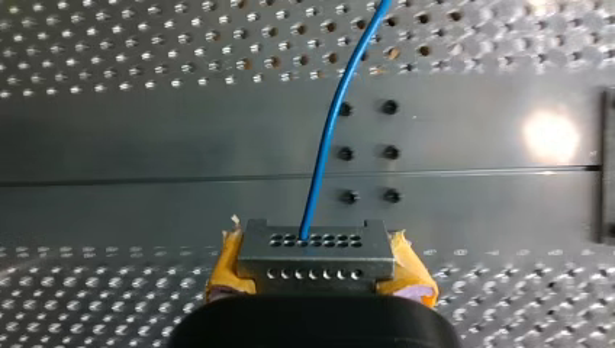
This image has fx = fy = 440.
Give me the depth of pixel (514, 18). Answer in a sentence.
It's roughly 0.271 meters from the lens.
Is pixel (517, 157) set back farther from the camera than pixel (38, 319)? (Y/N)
N
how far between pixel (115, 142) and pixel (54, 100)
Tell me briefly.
Just about 0.056 meters.
